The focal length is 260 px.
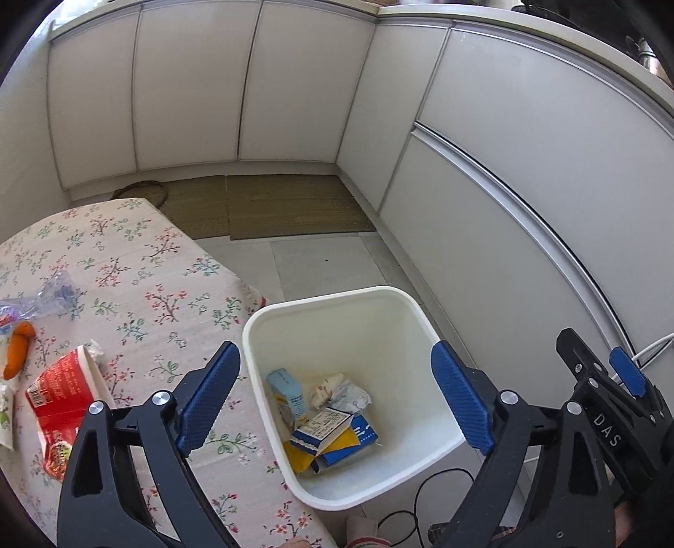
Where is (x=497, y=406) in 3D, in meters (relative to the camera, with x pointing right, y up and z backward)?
(0.051, -0.042, -0.063)

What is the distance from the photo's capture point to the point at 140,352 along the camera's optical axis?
0.660ft

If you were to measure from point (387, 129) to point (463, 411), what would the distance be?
0.782m

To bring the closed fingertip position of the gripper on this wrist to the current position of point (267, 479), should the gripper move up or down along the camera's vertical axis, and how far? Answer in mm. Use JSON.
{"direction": "down", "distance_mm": 135}

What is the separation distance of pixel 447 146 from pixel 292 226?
1.684 ft

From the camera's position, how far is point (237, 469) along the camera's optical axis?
6.35 inches

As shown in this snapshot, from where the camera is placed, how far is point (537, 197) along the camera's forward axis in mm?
331

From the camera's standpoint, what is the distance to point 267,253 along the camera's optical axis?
0.702m

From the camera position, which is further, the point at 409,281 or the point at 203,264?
the point at 409,281

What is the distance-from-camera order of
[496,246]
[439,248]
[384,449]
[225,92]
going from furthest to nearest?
[225,92]
[439,248]
[496,246]
[384,449]

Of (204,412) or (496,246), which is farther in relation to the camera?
(496,246)

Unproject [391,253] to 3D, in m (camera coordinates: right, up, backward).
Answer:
(0.178, 0.070, -0.831)

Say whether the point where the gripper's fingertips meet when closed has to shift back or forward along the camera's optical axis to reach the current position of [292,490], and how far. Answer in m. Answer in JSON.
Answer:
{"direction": "forward", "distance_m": 0.028}

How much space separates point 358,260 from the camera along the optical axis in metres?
0.771

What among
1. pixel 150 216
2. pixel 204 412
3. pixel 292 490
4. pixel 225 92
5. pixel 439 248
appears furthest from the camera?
pixel 225 92

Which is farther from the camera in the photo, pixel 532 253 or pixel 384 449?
pixel 384 449

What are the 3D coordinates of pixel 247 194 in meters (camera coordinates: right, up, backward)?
(-0.319, 0.293, -0.868)

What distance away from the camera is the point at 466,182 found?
47.2 centimetres

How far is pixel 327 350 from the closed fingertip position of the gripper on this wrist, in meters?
0.261

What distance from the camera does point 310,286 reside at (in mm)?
663

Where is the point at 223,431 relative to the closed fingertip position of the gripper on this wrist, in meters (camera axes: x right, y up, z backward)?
(-0.098, -0.100, -0.050)

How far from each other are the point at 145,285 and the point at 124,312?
4.5 centimetres

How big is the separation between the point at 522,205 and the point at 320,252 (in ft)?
1.786

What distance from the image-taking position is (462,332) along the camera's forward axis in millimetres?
530

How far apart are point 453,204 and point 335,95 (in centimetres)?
62.3

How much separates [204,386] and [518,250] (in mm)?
490

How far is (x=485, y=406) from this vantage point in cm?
6.5
